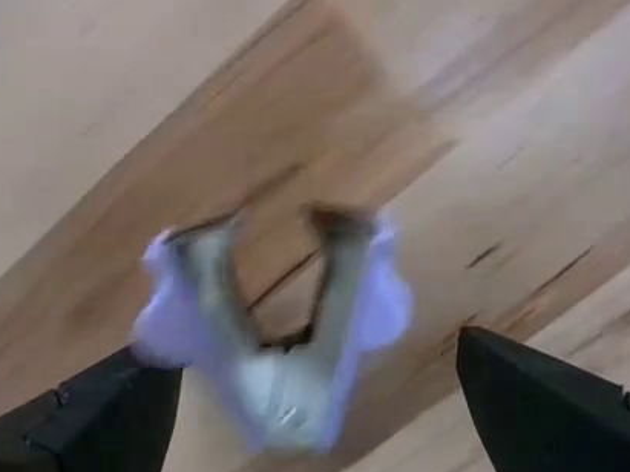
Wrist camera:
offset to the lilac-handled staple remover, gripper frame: 1 cm to the left; 0 cm down; 1 cm back.
